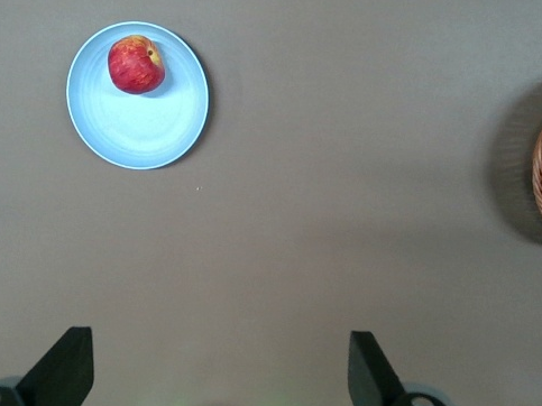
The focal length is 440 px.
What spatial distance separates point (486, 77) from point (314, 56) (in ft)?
0.766

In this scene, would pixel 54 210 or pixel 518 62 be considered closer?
pixel 518 62

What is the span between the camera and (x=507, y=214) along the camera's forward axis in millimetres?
641

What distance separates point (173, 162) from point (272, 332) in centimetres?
30.8

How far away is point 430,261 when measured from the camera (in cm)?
66.0

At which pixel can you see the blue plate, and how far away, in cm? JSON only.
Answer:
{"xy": [139, 123], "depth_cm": 61.0}

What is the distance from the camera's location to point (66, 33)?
58.9cm

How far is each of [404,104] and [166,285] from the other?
1.454 feet

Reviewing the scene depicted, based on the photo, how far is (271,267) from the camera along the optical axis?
0.667 m

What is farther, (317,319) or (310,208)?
(317,319)

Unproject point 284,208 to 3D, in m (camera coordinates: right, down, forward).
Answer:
(0.019, 0.007, 0.644)

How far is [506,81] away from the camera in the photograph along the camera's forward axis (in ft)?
1.954

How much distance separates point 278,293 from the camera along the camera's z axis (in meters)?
0.677

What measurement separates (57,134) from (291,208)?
362mm

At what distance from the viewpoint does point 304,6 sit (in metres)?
0.576

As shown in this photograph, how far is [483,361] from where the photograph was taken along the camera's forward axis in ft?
2.289

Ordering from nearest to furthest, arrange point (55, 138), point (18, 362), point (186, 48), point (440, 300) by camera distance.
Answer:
point (186, 48) < point (55, 138) < point (440, 300) < point (18, 362)

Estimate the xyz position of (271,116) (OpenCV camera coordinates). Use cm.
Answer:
(0.0, -12.3, 61.2)

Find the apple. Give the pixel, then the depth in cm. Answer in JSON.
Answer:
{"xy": [137, 65], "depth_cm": 49.8}
